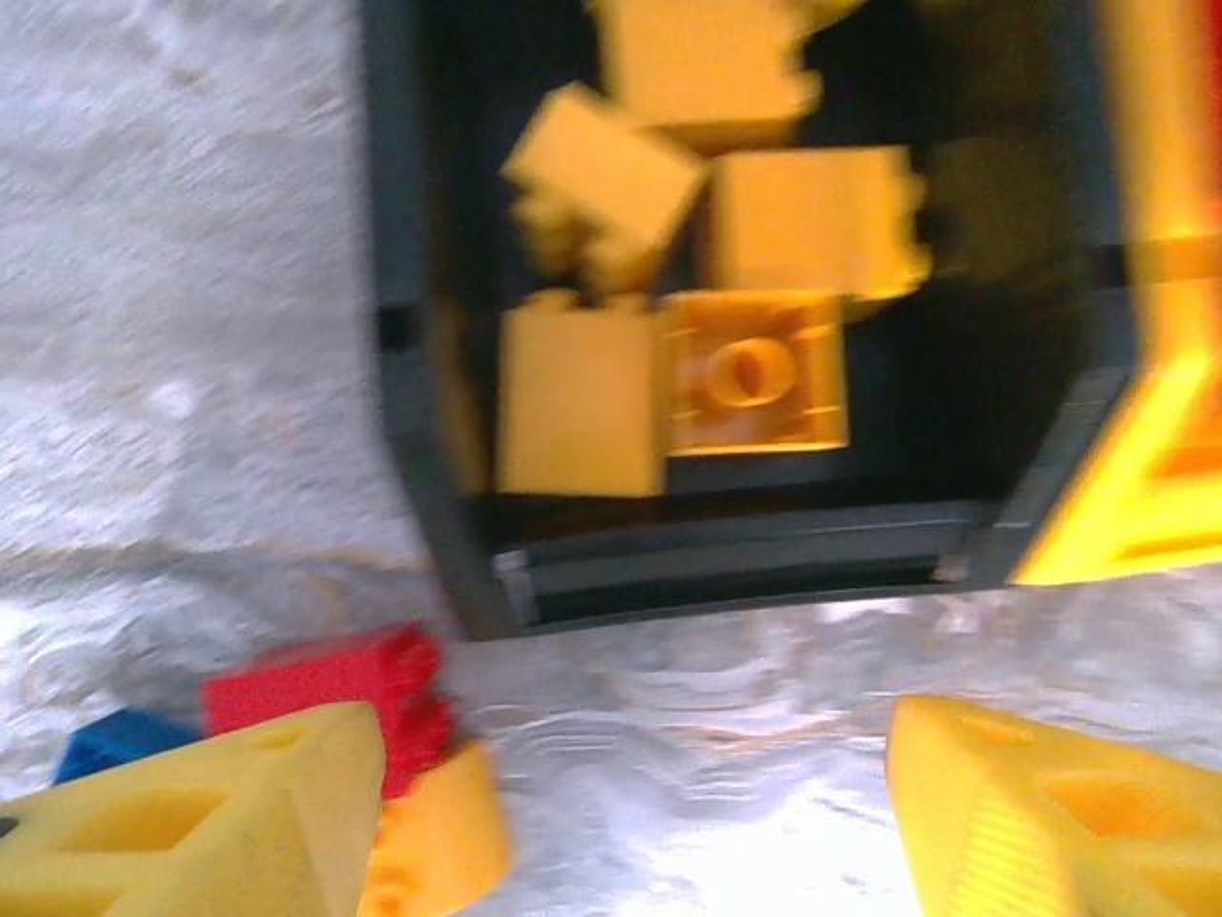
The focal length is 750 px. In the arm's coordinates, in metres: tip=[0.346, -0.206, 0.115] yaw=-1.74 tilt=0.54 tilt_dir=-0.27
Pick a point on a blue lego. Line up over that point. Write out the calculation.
Blue lego: pixel (128, 734)
Where the gripper would land: (607, 633)
Offset right in the picture ≈ -0.108 m
Offset up in the picture ≈ -0.020 m
Picture right, in the arm's axes = (cos(yaw), sin(yaw)) = (cos(-1.74), sin(-1.74)) = (-0.168, -0.986)
Picture up, in the arm's axes = (-sin(yaw), cos(yaw)) = (0.986, -0.168)
Move = offset right × picture right + offset up × picture up = -0.108 × (-0.168, -0.986) + (-0.020) × (0.986, -0.168) = (-0.002, 0.110) m
Goal = tip + move = (0.346, -0.206) + (-0.002, 0.110) = (0.344, -0.096) m
Length of the move = √((-0.002)² + 0.110²) = 0.110 m
Lined up already (within 0.02 m)? 0.110 ≥ 0.02, so no
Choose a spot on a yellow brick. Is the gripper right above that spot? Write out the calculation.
Yellow brick: pixel (608, 186)
Where the gripper would land: (607, 633)
Offset right in the picture ≈ -0.002 m
Offset up in the picture ≈ 0.092 m
Picture right, in the arm's axes = (cos(yaw), sin(yaw)) = (cos(-1.74), sin(-1.74)) = (-0.168, -0.986)
Picture up, in the arm's axes = (-sin(yaw), cos(yaw)) = (0.986, -0.168)
Move = offset right × picture right + offset up × picture up = -0.002 × (-0.168, -0.986) + 0.092 × (0.986, -0.168) = (0.091, -0.013) m
Goal = tip + move = (0.346, -0.206) + (0.091, -0.013) = (0.437, -0.219) m
Length of the move = √(0.091² + (-0.013)²) = 0.092 m
Lined up (within 0.02 m)? 0.092 ≥ 0.02, so no
